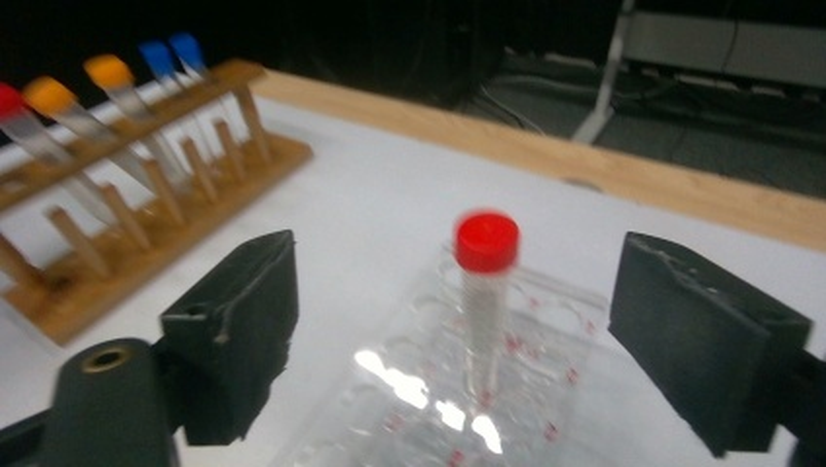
> Mirror the photo across its vertical centre line. From the red cap at <489, 228>, which way is the orange cap at <108, 71> now, right or left?
A: left B: right
B
> To drag the red cap at <489, 228> away from the orange cap at <108, 71>, should I pull it rightward in the picture?
A: no B: yes
B
> First claim: the orange cap at <108, 71> is closer to the camera than the red cap at <489, 228>. Second claim: the red cap at <489, 228> is closer to the camera than the orange cap at <108, 71>. Which should be accepted, the first claim or the second claim?
A: the first claim B: the second claim
B
> If the red cap at <489, 228> and the orange cap at <108, 71> were lined up directly in front of the lens without changing how far each is from it, which would stay fully visible, the red cap at <489, 228> or the orange cap at <108, 71>?
A: the orange cap B: the red cap
B
